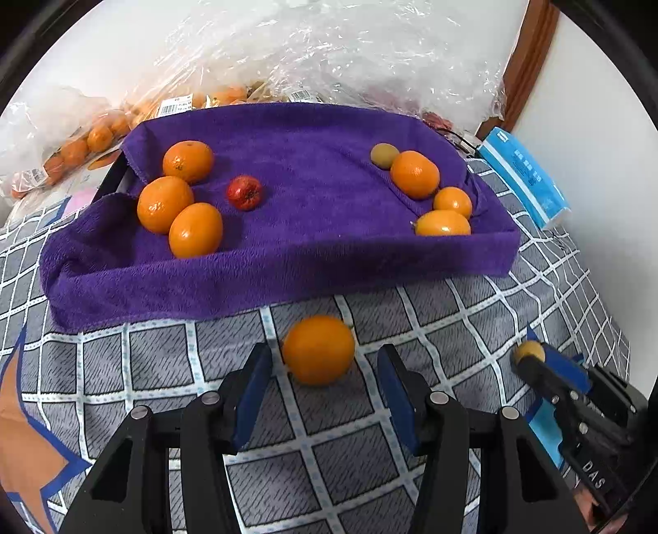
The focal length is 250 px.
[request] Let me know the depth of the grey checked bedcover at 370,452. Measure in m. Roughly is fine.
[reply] The depth is 0.10 m.
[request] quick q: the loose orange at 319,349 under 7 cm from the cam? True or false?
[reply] false
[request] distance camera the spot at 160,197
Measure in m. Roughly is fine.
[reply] I'd estimate 0.12 m.
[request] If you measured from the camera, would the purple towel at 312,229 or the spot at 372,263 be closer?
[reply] Going with the spot at 372,263.
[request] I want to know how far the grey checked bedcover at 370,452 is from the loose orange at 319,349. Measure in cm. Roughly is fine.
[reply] 6 cm
